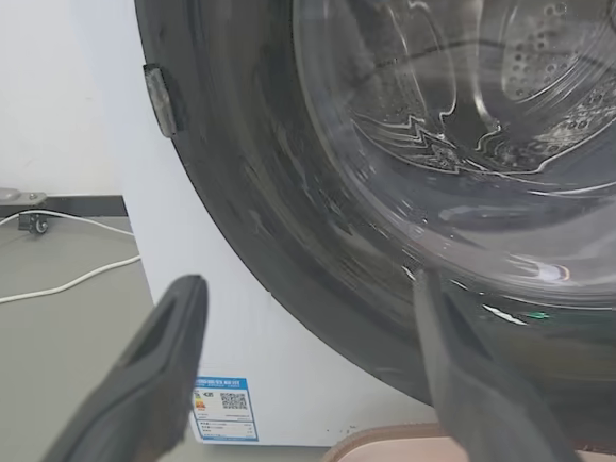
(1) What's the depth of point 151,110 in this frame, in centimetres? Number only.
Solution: 38.1
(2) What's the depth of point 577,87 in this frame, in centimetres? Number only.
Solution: 38.9
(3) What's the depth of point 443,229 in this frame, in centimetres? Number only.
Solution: 43.7
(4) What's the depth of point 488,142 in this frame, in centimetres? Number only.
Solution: 42.4
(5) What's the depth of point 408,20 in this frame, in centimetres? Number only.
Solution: 37.3
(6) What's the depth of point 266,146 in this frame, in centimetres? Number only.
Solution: 36.9
